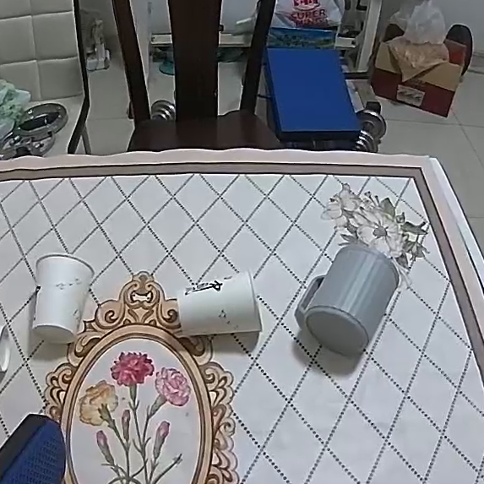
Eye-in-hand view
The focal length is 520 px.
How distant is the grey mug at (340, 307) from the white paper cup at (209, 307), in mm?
about 142 mm
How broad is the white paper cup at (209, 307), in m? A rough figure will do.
about 0.06 m
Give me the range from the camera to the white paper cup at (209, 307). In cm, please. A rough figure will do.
about 56 cm
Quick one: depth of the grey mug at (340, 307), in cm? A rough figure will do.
about 56 cm
